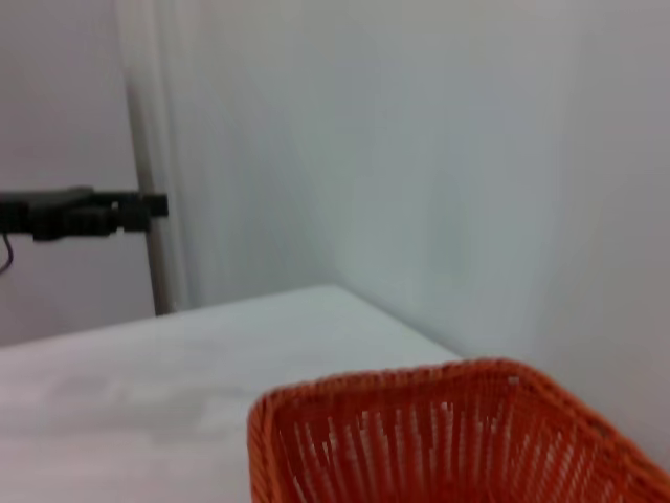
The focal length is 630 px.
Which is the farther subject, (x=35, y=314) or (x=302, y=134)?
(x=35, y=314)

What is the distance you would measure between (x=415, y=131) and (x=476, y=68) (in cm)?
12.2

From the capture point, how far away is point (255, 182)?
1111mm

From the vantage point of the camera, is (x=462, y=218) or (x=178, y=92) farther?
(x=178, y=92)

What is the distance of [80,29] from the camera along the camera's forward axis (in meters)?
1.361

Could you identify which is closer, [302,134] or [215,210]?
[302,134]

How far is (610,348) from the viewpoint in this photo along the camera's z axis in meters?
0.500

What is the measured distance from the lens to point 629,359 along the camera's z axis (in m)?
0.486

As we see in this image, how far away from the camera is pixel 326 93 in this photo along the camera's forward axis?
847 millimetres

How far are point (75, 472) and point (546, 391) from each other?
388 mm

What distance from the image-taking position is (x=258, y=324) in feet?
2.692

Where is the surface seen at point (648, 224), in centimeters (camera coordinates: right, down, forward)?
(21.5, -2.0, 44.9)

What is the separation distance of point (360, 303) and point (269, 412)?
18.66 inches

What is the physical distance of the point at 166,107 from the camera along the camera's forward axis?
1450 mm

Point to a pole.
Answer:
[84, 212]

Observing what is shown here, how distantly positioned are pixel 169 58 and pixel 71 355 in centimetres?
82.2

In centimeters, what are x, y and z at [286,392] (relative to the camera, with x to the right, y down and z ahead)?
(-3.7, 9.3, 42.4)

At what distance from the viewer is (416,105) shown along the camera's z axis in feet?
2.225
